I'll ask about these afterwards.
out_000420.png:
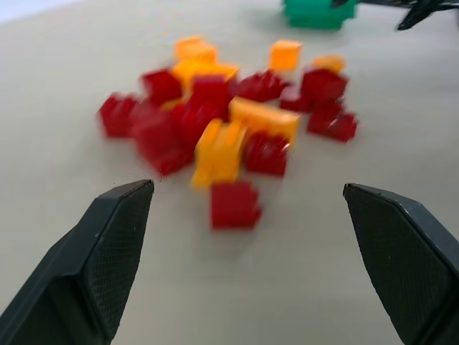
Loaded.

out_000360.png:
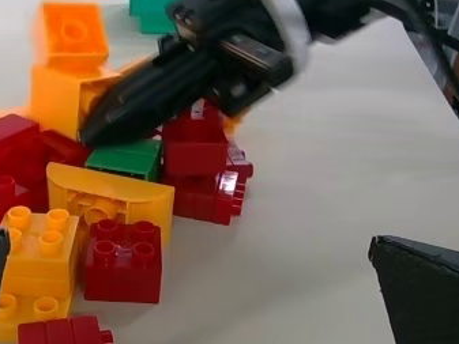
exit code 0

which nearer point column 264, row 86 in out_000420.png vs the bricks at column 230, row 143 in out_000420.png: The bricks at column 230, row 143 in out_000420.png.
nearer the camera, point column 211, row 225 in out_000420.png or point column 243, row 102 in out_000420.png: Point column 211, row 225 in out_000420.png.
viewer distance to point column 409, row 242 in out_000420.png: 2.6 in.
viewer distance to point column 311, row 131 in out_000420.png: 9.8 in.
